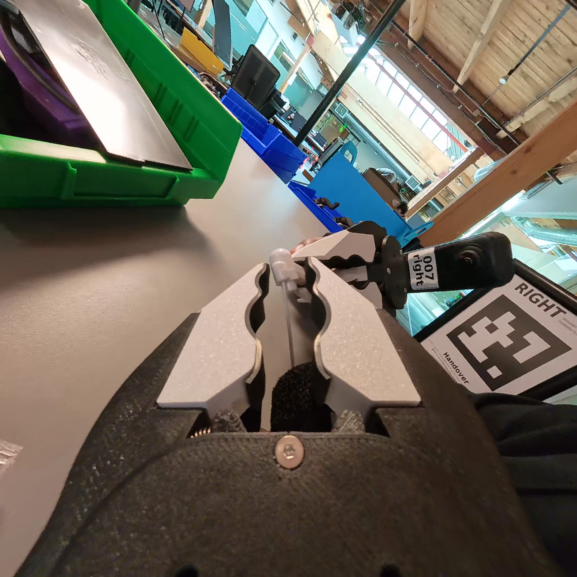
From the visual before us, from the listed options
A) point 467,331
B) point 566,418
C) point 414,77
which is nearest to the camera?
point 566,418

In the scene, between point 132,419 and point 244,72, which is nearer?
point 132,419

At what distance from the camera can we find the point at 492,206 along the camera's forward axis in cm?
136.4

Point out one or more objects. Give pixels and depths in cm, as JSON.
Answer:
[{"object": "desk", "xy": [109, 281], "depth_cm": 15.6}]

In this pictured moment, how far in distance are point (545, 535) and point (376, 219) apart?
755mm

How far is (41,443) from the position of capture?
0.313 ft

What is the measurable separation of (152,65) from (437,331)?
0.730 metres

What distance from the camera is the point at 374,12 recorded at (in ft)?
14.335

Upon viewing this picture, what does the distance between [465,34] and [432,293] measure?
4.000 metres

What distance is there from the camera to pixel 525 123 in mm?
3981

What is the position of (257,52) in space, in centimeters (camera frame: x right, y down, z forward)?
(-20.9, -161.2, 165.5)

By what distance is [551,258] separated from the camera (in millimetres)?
3231

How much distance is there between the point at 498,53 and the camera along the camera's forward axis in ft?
11.411

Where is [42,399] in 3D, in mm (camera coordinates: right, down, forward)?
(-105, 47, 103)

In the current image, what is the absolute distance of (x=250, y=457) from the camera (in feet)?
0.162

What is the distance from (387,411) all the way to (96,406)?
12.8 centimetres

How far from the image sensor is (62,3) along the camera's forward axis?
0.190 m

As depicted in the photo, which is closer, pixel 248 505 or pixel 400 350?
pixel 248 505
